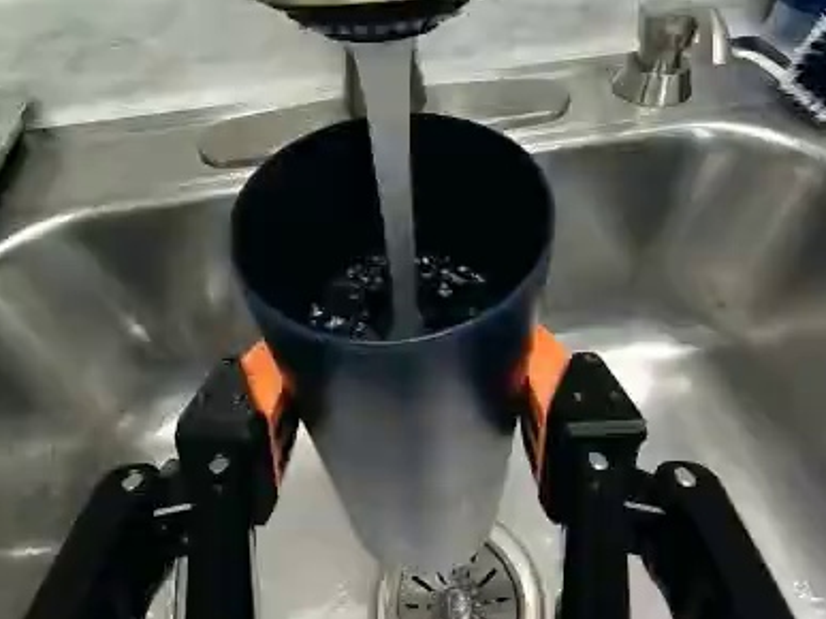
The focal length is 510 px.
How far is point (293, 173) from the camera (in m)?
0.119
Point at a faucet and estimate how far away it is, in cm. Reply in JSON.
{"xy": [656, 73], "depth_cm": 35.1}
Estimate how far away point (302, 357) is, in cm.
9.7
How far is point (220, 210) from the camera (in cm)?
32.8
